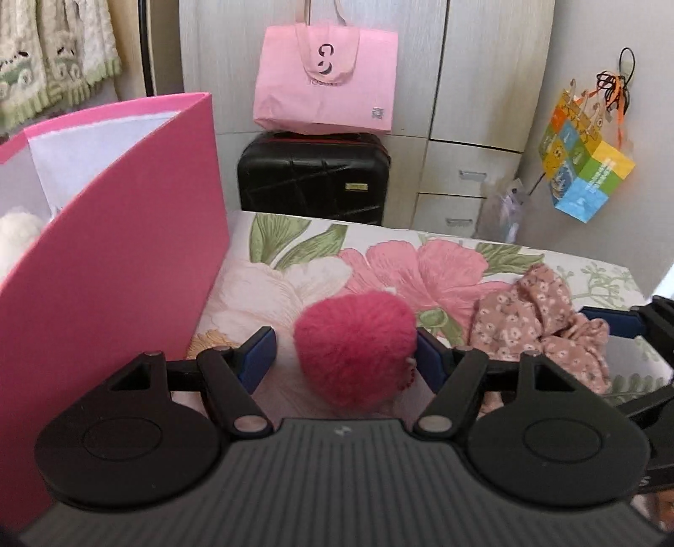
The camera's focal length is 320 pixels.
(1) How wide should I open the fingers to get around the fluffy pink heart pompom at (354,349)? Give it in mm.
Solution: It's about 52 mm across.
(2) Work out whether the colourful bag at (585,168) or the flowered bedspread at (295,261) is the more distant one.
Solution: I think the colourful bag.
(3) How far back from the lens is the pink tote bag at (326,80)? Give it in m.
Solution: 0.619 m, roughly.
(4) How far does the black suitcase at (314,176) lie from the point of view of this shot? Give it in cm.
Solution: Approximately 66.6 cm.
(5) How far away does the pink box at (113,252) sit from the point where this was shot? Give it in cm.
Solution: Close to 8.7 cm.
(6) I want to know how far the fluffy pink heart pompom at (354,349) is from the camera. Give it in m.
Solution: I'd estimate 0.128 m.
